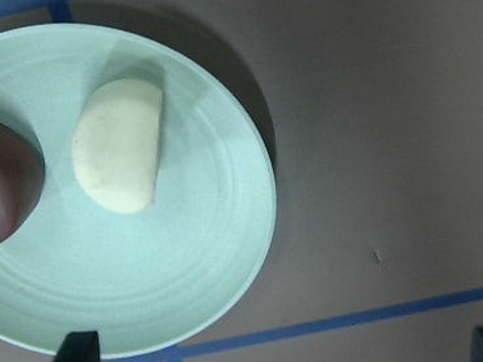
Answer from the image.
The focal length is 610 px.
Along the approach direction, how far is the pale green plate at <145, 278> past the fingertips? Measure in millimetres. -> 192mm.
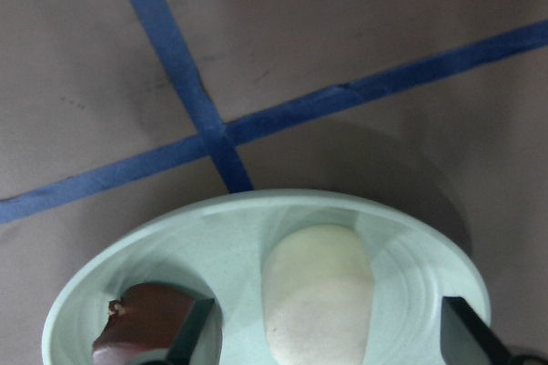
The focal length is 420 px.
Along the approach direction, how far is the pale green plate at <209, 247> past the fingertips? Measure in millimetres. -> 19mm.
